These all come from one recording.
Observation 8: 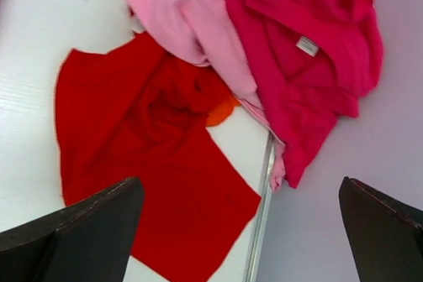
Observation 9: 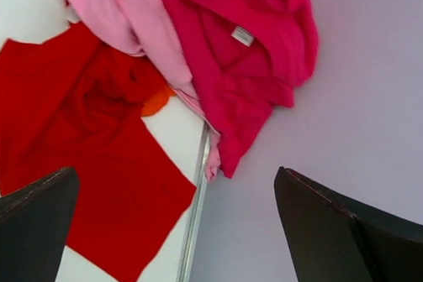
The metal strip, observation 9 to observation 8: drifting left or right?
right

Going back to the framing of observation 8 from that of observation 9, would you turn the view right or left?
left

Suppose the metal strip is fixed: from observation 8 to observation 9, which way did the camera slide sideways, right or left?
right

